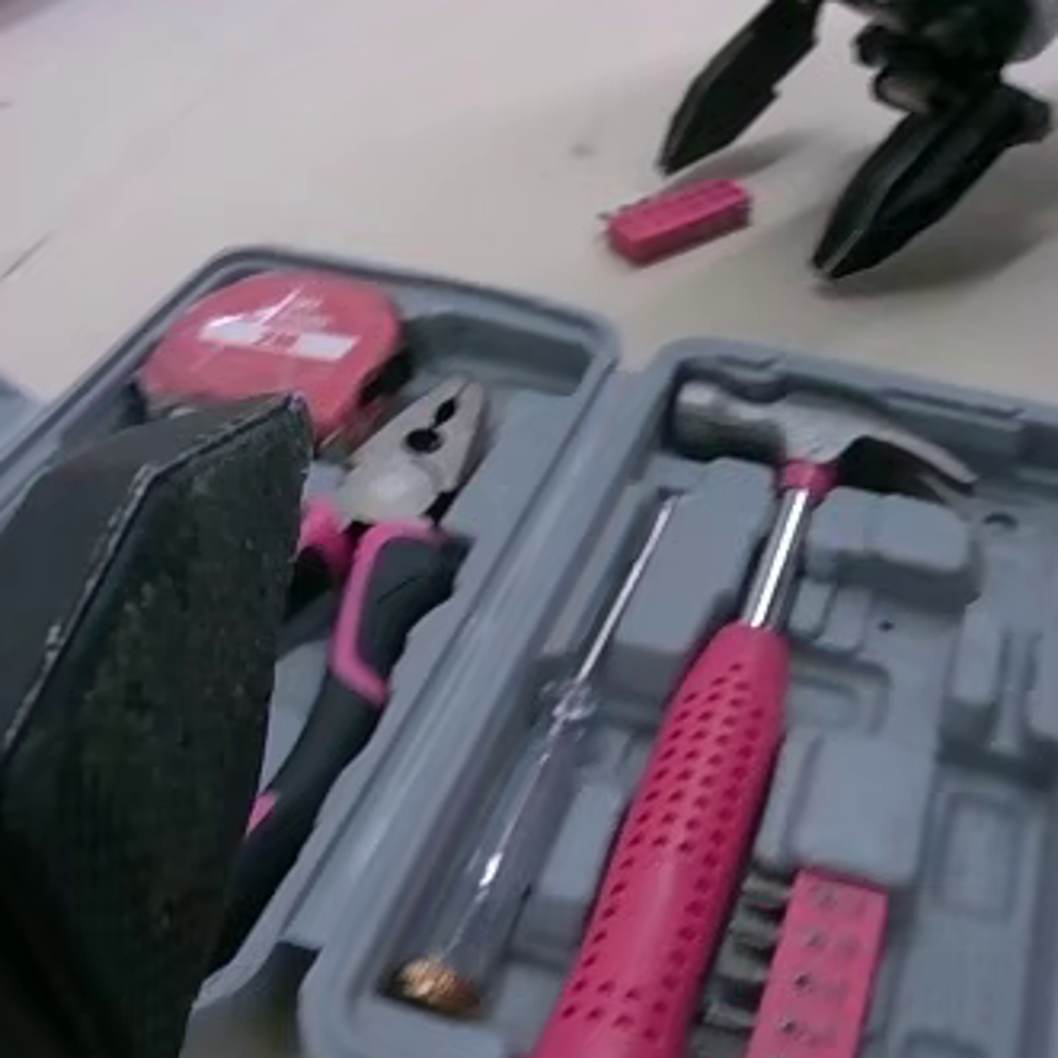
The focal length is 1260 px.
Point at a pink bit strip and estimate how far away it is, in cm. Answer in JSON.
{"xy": [787, 1014], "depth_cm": 18.8}
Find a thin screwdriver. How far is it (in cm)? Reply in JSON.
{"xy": [532, 823], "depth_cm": 22.0}
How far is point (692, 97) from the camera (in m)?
0.41
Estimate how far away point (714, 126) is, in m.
0.41
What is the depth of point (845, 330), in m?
0.35
